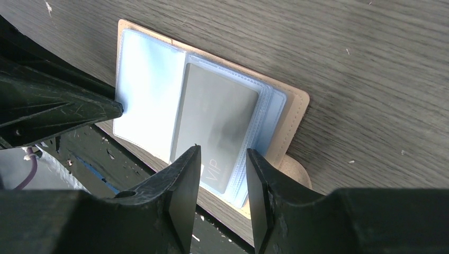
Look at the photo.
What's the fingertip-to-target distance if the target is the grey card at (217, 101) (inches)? 1.4 in, roughly.
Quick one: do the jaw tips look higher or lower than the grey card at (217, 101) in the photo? The jaw tips are lower in the photo.
